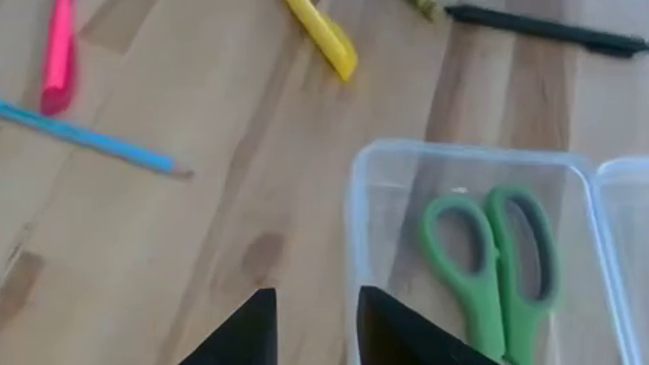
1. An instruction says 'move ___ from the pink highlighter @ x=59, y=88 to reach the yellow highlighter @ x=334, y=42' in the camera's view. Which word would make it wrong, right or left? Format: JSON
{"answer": "left"}
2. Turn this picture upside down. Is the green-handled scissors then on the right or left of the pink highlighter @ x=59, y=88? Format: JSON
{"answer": "left"}
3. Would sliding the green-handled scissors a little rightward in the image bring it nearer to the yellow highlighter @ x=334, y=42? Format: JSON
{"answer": "no"}
